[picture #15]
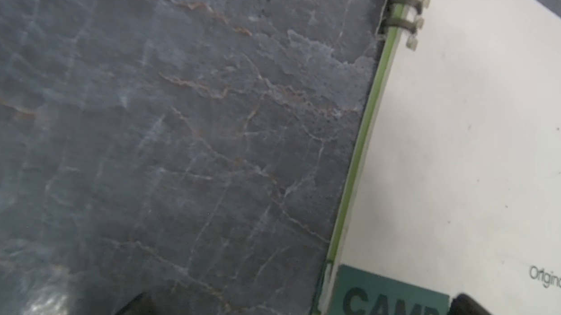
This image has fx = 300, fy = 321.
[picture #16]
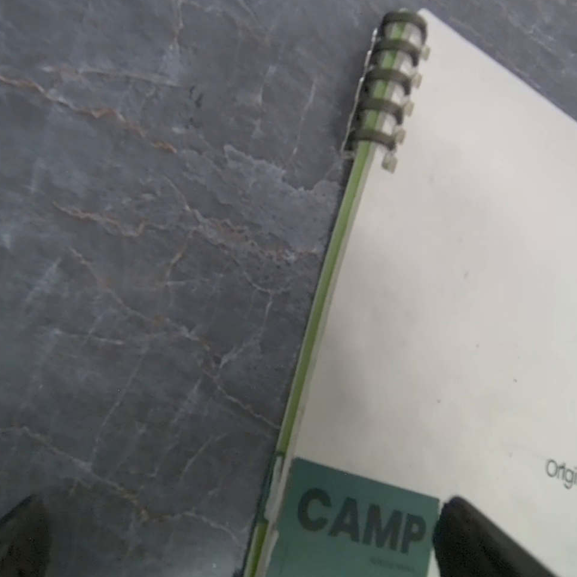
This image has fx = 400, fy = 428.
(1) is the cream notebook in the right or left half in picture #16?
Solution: right
